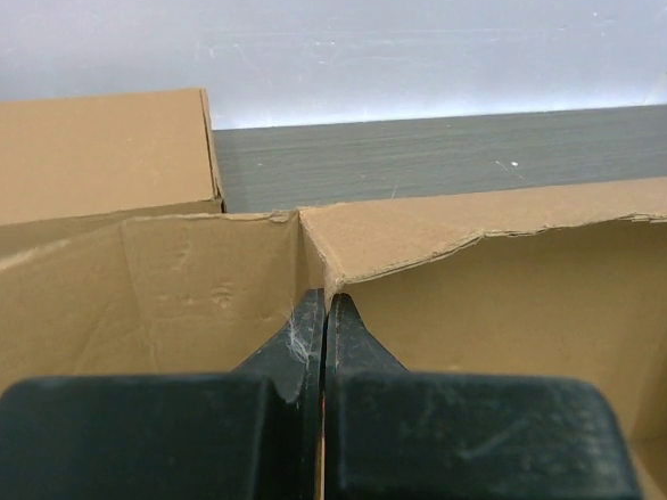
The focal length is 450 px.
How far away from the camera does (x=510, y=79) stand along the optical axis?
57.8 cm

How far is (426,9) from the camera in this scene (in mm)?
494

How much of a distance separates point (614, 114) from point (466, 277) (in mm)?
555

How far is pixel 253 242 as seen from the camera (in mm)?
183

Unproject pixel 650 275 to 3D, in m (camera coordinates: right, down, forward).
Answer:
(0.157, 0.012, 0.220)

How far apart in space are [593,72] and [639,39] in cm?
6.3

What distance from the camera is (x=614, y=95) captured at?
24.82 inches

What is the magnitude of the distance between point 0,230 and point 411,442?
0.359 m

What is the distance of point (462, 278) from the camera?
199 mm

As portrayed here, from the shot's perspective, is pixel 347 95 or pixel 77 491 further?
pixel 347 95

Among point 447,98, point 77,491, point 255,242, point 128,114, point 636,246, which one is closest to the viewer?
point 77,491

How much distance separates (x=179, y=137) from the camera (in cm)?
38.9

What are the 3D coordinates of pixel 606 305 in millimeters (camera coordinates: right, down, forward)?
(138, 28, 225)

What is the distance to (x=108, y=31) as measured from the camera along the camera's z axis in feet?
1.437

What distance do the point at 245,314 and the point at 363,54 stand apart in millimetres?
409

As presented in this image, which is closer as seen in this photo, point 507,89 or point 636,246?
point 636,246

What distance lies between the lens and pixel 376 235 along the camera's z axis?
5.84 inches

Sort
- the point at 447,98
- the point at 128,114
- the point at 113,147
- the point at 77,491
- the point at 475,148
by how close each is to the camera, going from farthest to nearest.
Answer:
the point at 447,98
the point at 475,148
the point at 128,114
the point at 113,147
the point at 77,491

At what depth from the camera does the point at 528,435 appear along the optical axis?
0.106 feet

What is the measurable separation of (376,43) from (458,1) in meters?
0.101

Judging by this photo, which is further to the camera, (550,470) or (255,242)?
(255,242)

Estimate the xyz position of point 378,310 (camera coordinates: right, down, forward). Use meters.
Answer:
(0.020, 0.026, 0.197)

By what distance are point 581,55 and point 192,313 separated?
607mm
